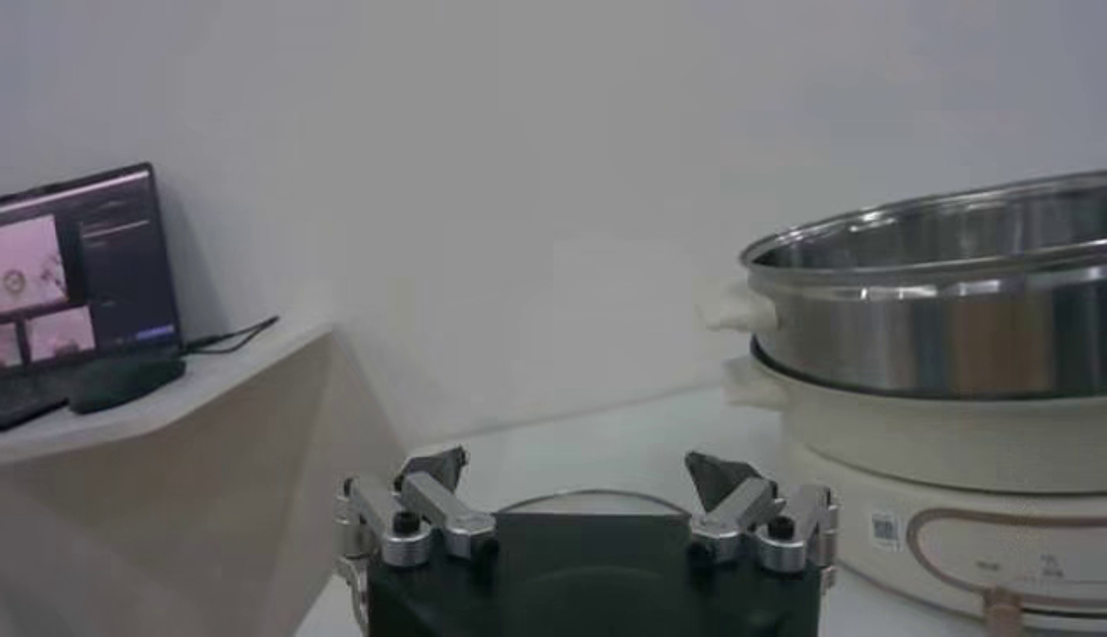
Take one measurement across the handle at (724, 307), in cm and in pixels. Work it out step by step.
Actual span: about 5.5 cm
Edge pixels: (697, 307), (774, 307)
Span in pixels = 774 - 697 = 77 px
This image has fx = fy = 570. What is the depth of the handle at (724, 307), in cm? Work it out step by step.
Depth = focal length * actual span / span in pixels = 570 * 5.5 / 77 = 40.7 cm
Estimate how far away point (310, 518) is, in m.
0.86
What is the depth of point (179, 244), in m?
0.79
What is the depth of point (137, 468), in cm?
86.0
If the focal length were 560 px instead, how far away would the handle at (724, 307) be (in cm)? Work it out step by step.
Depth = focal length * actual span / span in pixels = 560 * 5.5 / 77 = 40.0 cm
